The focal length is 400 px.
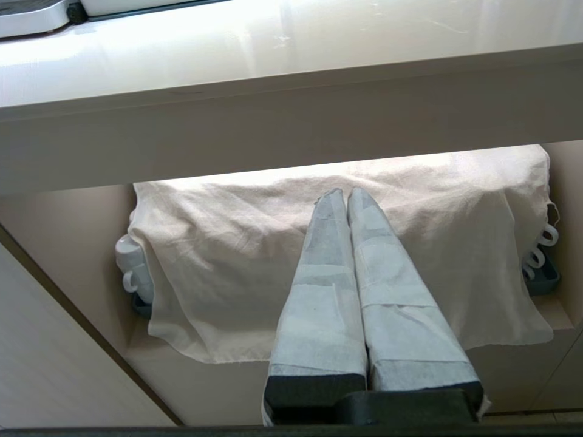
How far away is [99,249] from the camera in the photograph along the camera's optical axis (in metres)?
0.69

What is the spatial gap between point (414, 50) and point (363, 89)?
5.7cm

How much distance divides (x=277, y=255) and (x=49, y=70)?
1.327 ft

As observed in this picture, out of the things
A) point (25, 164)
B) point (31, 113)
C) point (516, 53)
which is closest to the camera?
point (516, 53)

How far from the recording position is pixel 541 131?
0.38 metres

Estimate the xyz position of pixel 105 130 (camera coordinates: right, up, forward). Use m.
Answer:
(-0.180, 0.086, 0.398)

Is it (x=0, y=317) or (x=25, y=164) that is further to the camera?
(x=0, y=317)

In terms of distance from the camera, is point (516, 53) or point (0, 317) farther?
point (0, 317)

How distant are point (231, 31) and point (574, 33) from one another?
345 millimetres

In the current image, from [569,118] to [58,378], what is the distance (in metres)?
0.90

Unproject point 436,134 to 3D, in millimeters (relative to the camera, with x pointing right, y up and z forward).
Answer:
(145, 84, 388)

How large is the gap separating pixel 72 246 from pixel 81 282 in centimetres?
6.1

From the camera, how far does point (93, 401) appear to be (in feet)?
2.74

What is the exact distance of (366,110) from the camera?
1.217 feet

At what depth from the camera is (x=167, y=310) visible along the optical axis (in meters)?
0.73

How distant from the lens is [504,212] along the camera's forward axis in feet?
1.97

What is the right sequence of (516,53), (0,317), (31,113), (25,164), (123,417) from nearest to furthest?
(516,53)
(31,113)
(25,164)
(0,317)
(123,417)

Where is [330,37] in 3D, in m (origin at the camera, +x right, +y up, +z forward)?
(0.041, 0.184, 0.403)

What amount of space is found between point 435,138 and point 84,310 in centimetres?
58.1

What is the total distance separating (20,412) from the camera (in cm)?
88.1

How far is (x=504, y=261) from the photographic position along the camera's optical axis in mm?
619

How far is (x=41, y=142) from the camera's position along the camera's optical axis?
0.41 meters

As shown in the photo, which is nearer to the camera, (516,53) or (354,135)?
(516,53)
